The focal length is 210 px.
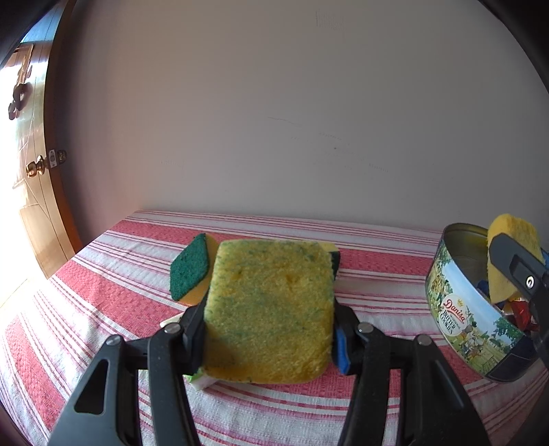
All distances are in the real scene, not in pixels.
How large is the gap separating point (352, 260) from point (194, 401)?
25.6cm

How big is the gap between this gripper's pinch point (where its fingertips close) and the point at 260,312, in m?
0.047

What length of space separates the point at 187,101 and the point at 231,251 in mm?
398

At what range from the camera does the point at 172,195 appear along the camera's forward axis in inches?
17.64

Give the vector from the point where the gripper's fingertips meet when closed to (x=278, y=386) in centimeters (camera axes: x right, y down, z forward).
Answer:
(0.8, 8.5, 0.4)

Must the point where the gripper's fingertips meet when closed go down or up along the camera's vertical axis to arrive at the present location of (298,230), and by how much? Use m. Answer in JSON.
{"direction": "up", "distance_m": 0.041}

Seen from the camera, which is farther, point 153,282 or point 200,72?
point 200,72

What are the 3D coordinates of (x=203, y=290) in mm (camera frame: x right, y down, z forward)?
(-61, 53, 189)

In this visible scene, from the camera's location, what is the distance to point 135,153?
0.418m

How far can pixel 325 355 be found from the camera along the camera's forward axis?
0.073 meters

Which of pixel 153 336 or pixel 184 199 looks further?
pixel 184 199

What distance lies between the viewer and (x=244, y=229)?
369mm

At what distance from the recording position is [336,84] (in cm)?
27.8

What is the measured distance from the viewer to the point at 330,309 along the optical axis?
84 mm

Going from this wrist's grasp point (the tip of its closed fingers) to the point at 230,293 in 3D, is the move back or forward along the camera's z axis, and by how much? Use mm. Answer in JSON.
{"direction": "back", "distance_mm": 42}

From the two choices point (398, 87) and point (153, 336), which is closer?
point (153, 336)

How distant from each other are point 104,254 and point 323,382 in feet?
1.258

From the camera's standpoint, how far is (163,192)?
17.76 inches

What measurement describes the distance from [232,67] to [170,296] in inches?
15.47

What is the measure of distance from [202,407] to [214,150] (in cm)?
40.5

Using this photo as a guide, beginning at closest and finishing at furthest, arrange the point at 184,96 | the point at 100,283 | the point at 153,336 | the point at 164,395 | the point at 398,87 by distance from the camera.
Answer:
the point at 164,395 → the point at 153,336 → the point at 100,283 → the point at 398,87 → the point at 184,96

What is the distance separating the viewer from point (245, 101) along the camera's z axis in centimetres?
32.7

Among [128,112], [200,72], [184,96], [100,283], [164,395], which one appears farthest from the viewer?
[128,112]

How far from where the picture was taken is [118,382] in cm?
4.3

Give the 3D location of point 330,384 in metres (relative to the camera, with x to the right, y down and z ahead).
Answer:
(0.050, 0.120, 0.132)

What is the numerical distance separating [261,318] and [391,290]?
21.0cm

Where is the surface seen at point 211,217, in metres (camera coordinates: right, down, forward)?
(-0.115, -0.035, 0.415)
